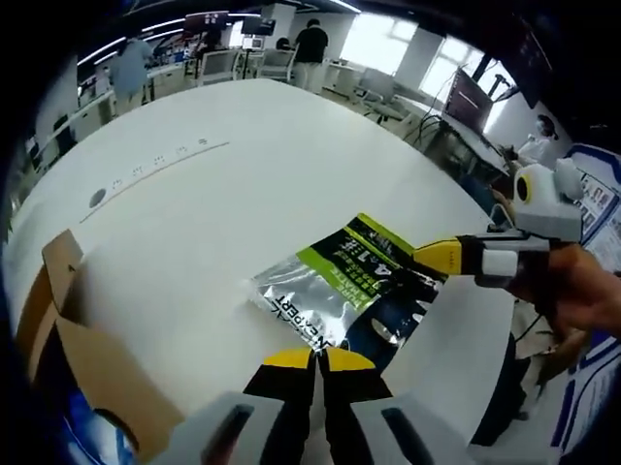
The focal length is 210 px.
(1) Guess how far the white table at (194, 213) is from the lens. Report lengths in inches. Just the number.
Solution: 7.8
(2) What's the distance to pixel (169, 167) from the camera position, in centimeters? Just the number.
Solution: 22.8
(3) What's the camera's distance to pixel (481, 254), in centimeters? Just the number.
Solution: 12.0
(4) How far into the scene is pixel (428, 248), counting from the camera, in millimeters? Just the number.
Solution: 155
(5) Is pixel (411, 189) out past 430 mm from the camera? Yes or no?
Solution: no
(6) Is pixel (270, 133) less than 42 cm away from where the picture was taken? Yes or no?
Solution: yes
